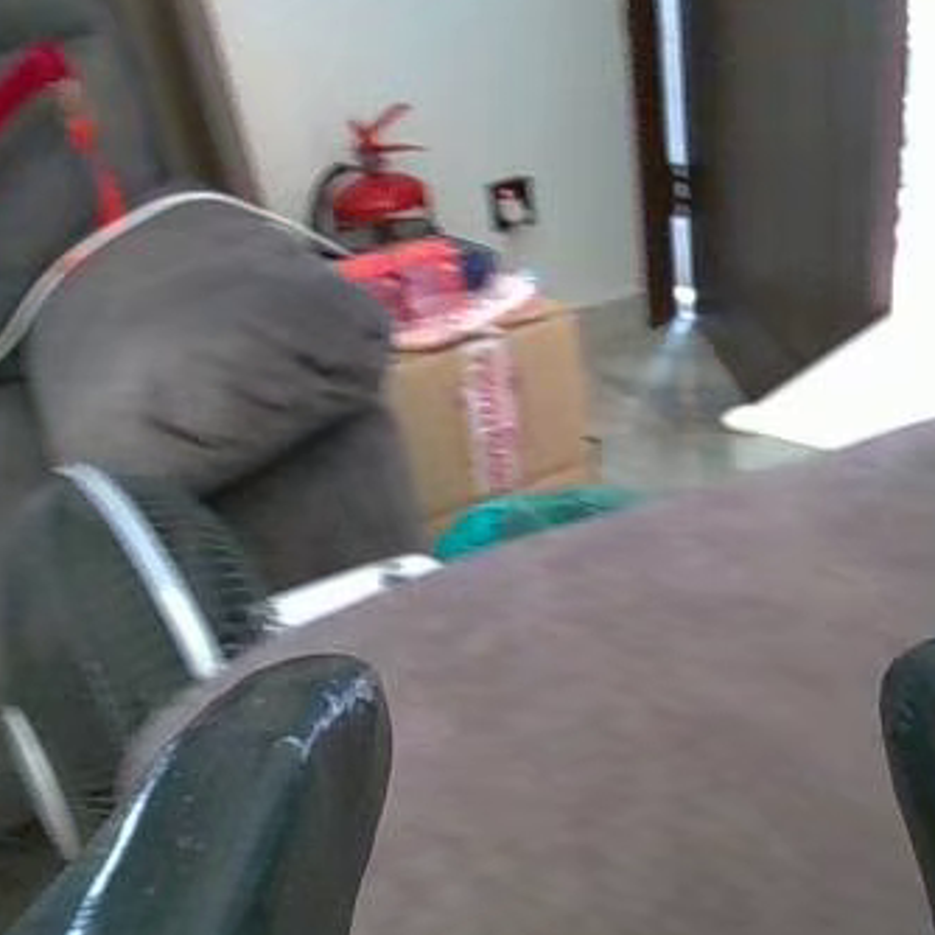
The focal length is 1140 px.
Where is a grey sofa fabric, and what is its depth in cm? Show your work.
Location: (205, 345)
Edges: (46, 427), (336, 275)
Size in pixels = √((336 - 46)² + (427 - 275)²) = 327 px
Real size ≈ 25.5 cm
Depth = focal length · real size / size in pixels = 1140 · 25.5 / 327 = 88.9 cm
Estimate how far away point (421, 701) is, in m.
0.417
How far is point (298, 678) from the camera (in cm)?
9.1
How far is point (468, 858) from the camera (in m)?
0.377
